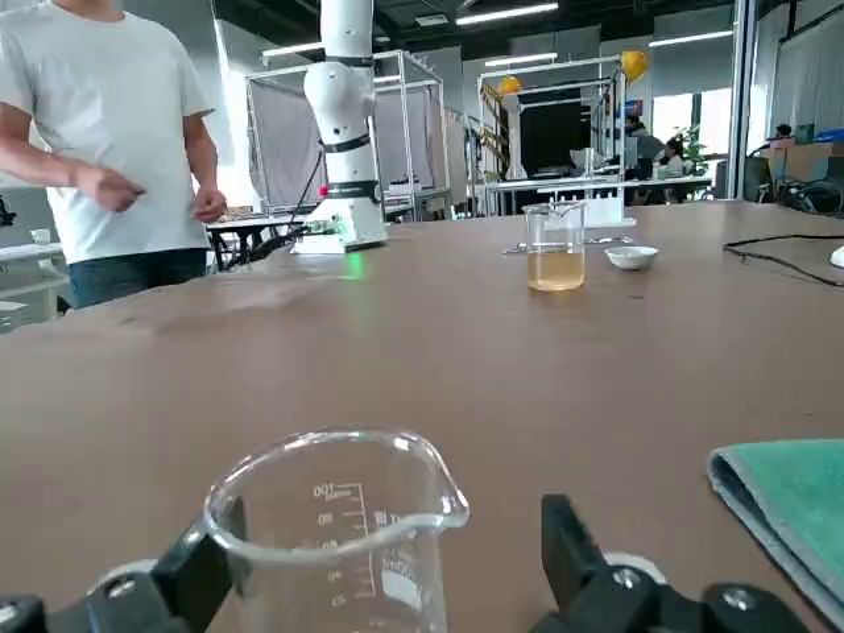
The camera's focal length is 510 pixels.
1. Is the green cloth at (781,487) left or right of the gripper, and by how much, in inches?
5.9 in right
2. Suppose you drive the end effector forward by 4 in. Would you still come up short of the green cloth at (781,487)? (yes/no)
no
